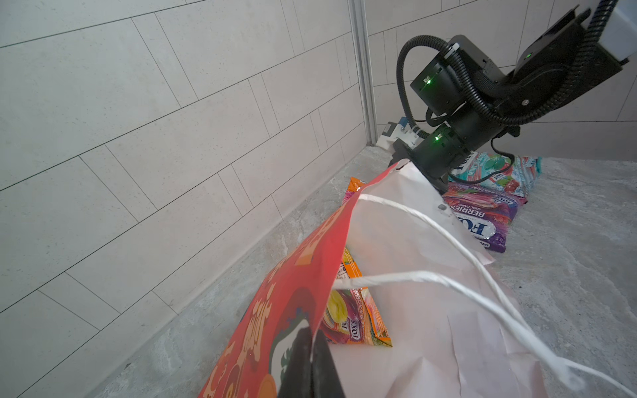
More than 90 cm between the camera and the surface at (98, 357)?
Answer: no
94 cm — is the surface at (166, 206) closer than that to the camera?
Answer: yes
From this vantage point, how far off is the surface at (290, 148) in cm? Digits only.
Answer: 62.3
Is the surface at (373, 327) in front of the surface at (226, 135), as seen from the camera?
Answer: yes
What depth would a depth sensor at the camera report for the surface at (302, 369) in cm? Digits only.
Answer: 6.6
